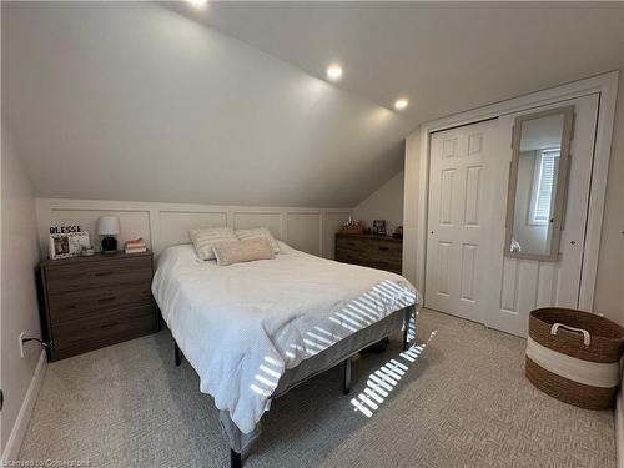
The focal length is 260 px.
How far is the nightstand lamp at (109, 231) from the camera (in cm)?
237.5
